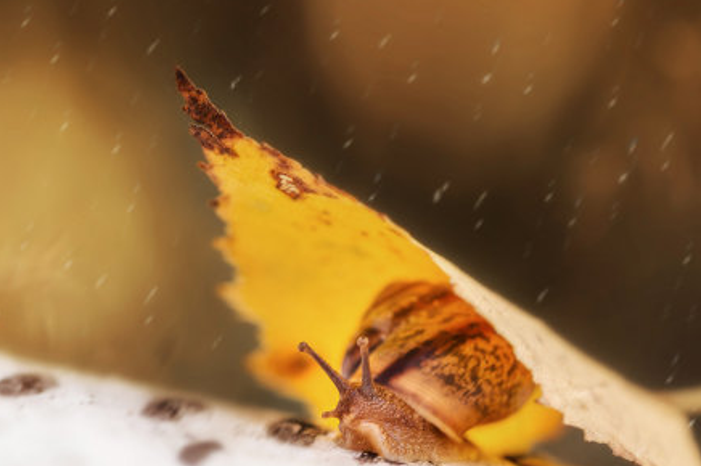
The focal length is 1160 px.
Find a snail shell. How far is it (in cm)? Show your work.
Position in the image: (439, 357)
Endpoints: (367, 310), (520, 407)
Size in pixels = √((520 − 367)² + (407 − 310)²) = 181 px
Actual size ≈ 1.6 cm
Distance from the camera = focal length × actual size ÷ size in pixels = 1160 × 1.6 ÷ 181 = 10.3 cm
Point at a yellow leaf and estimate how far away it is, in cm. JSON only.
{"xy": [356, 264], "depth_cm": 10.5}
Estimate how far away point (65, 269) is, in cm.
12.0
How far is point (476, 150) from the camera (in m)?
0.119
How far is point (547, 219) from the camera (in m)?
0.117
